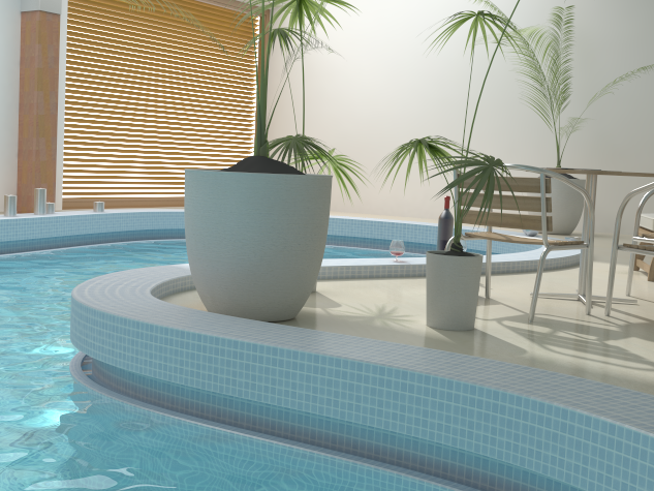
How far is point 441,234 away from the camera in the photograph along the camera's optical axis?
6.18 metres

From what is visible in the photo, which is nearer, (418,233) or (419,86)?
(418,233)

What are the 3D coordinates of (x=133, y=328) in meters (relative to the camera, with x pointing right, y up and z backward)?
(-0.73, -0.31, -3.43)

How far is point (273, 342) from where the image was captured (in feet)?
10.3

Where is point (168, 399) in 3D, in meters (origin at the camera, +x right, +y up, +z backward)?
(-0.60, -0.59, -3.47)

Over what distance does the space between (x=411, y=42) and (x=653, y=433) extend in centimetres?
1096

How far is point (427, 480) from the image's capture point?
112 inches

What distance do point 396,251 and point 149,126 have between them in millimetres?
7061

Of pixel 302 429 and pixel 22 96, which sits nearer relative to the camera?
pixel 302 429

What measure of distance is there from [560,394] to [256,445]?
1.03 metres

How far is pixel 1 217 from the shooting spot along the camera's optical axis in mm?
8101

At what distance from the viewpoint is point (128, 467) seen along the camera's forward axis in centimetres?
278

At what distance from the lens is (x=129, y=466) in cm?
278

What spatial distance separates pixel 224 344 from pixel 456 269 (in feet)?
4.05

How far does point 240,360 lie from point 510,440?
3.20 feet

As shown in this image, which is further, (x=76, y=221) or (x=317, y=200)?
(x=76, y=221)

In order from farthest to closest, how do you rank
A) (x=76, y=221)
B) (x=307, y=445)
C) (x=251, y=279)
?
(x=76, y=221) → (x=251, y=279) → (x=307, y=445)

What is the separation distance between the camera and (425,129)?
12729 millimetres

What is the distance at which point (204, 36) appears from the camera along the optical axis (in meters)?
13.0

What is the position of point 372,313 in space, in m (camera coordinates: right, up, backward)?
(0.21, -0.32, -4.37)

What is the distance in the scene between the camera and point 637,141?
11296 millimetres

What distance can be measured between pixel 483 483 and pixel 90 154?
9.40 metres

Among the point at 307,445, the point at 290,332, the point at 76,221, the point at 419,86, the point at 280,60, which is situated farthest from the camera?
the point at 280,60
